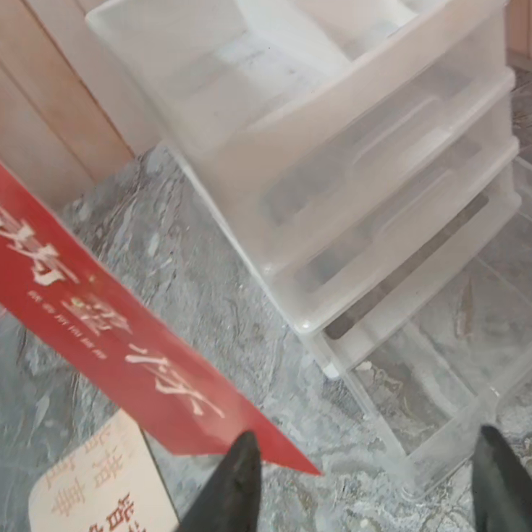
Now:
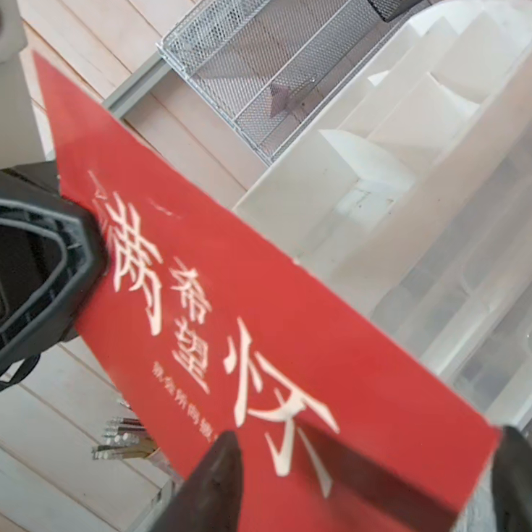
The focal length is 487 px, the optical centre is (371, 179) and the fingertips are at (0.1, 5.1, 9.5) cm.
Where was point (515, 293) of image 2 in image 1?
[385, 195]
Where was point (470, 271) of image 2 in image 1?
[359, 163]
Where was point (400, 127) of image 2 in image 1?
[327, 2]
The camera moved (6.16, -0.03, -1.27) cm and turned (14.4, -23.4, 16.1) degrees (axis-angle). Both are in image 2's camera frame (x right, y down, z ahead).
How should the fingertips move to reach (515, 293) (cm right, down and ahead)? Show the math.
Same point in image 1: (385, 195)
Lens distortion: small
Without the rotation = (385, 195) rotated by (-14.4, 23.4, -16.1) degrees = (626, 294)
Disparity in x = 626 - 515 = 111 px
Pixels from centre = 626 - 371 = 255 px
Depth = (focal length * move right - pixels from centre * move ahead) / disparity = (487 * 6.16 - 255 * (-1.27)) / 111 = (2999.92 - (-323.85)) / 111 = 3323.77 / 111 = 29.9 cm
Right of the camera ~ 8.9 cm
Down from the camera ~ 6.5 cm
From the fingertips = (right, down, depth) - fingertips = (8.9, 6.5, 29.9) - (0.1, 5.1, 9.5) = (8.8, 1.4, 20.4) cm
Between the fingers? no
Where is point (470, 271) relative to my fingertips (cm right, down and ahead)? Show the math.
Same point in image 1: (359, 163)
Lens distortion: small
Without the rotation = (359, 163) rotated by (-14.4, 23.4, -16.1) degrees = (582, 265)
Disparity in x = 582 - 470 = 112 px
Pixels from centre = 582 - 371 = 211 px
Depth = (focal length * move right - pixels from centre * move ahead) / disparity = (487 * 6.16 - 211 * (-1.27)) / 112 = (2999.92 - (-267.97)) / 112 = 3267.89 / 112 = 29.2 cm
Right of the camera ~ 6.0 cm
Down from the camera ~ 5.2 cm
From the fingertips = (right, down, depth) - fingertips = (6.0, 5.2, 29.2) - (0.1, 5.1, 9.5) = (5.9, 0.1, 19.7) cm
Between the fingers? no
